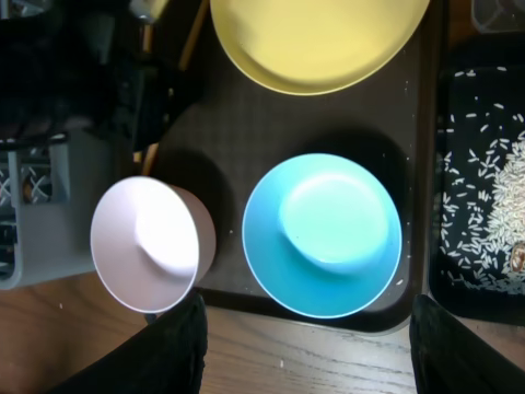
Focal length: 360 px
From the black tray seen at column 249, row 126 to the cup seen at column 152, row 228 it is 15 cm.
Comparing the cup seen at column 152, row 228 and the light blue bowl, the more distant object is the cup.
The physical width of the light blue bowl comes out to 12 cm.
